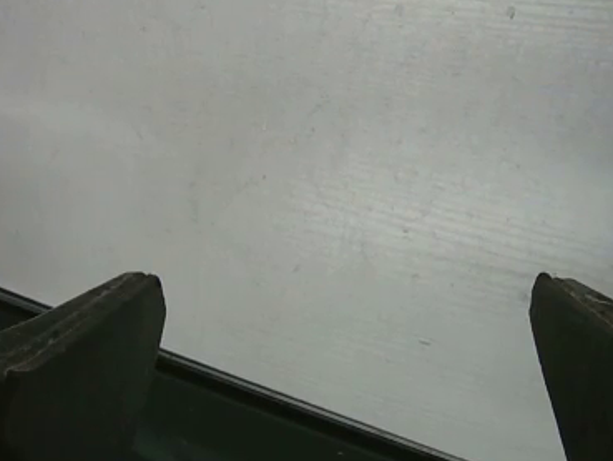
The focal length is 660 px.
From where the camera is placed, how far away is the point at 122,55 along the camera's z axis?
38.3 cm

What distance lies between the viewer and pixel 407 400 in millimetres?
348

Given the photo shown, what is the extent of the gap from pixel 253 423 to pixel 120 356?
0.288 metres

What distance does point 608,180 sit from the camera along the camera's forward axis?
27.7cm

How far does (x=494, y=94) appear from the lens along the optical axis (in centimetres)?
29.1

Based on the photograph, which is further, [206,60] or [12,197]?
[12,197]

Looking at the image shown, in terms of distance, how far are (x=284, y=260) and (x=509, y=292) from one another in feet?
0.398

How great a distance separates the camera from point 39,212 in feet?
1.453

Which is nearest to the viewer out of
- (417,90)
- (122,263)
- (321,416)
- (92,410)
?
(92,410)

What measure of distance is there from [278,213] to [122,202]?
10.9 centimetres

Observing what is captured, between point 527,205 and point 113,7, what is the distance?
0.849 feet

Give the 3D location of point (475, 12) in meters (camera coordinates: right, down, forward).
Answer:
(0.077, -0.099, 0.287)

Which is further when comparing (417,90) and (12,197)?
(12,197)

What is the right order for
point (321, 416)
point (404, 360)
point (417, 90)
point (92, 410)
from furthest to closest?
point (321, 416)
point (404, 360)
point (417, 90)
point (92, 410)

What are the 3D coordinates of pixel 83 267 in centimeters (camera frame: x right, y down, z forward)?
(-14.3, 2.3, 43.5)

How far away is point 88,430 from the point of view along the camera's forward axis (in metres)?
0.111

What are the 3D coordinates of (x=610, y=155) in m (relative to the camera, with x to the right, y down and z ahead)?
(0.132, -0.032, 0.275)

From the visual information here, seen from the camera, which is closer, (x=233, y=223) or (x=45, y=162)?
(x=233, y=223)

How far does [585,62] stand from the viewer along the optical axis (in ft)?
0.886

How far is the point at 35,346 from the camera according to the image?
9.8 cm

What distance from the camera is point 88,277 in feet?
1.426

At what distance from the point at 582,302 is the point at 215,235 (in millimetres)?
284

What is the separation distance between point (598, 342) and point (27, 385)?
8.6 cm
